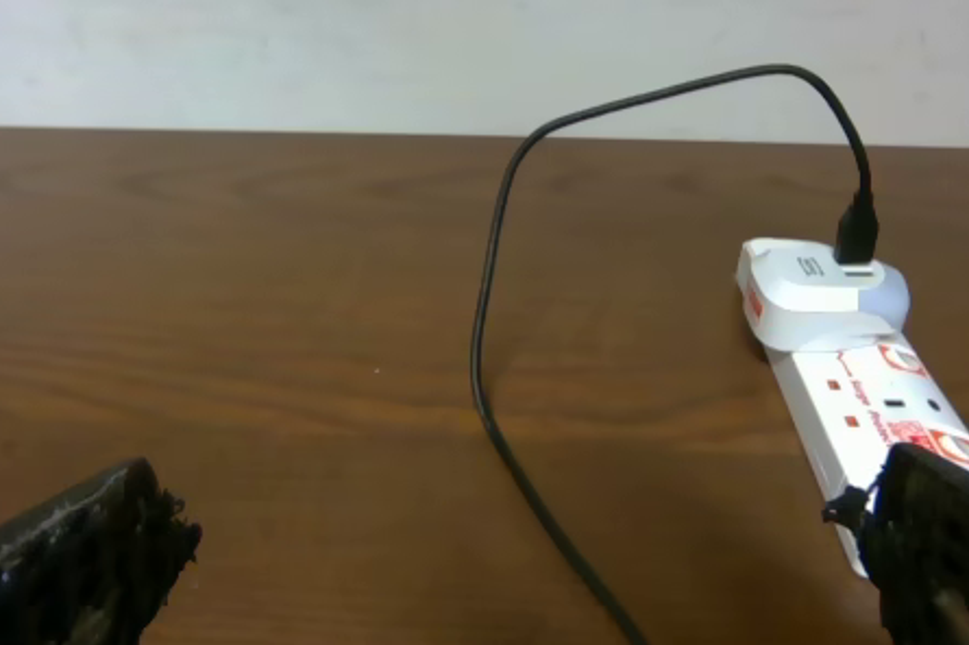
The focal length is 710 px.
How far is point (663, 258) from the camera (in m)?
0.434
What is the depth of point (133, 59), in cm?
60.3
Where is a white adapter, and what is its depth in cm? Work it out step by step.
Position in the image: (824, 308)
Edges: (788, 405), (910, 346)
Apparent size = √((910 − 788)² + (405 − 346)²) = 136 px
Actual size ≈ 6.4 cm
Distance from the camera = focal length × actual size ÷ apparent size = 710 × 6.4 ÷ 136 = 33.4 cm
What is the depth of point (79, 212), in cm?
50.6
